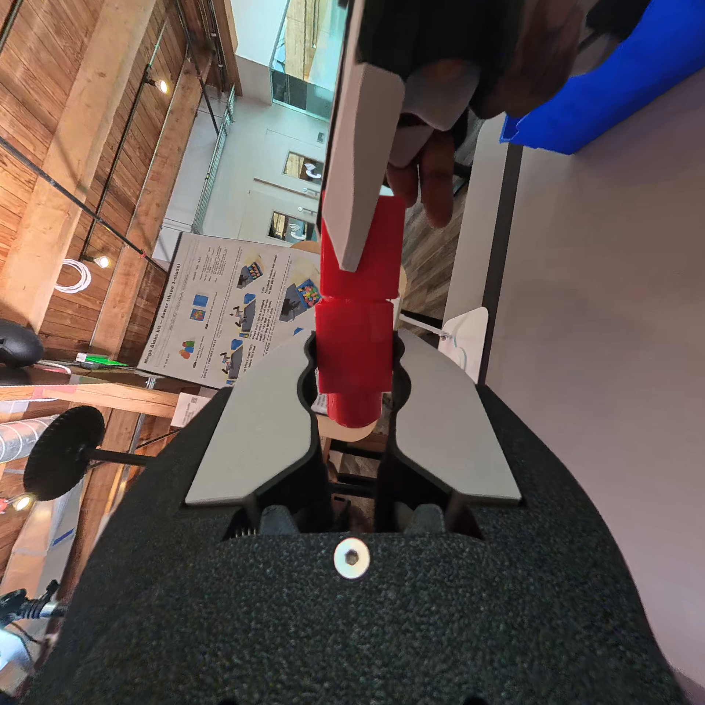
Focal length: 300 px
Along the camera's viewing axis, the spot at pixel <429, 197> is 13.8 cm out.
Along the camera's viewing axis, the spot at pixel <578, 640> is 4.1 cm out.
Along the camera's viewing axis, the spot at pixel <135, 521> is 5.9 cm out.
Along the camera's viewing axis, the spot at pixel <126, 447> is 417.8 cm out.
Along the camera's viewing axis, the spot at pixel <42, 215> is 247.1 cm out.
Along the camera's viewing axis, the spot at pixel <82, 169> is 257.1 cm out.
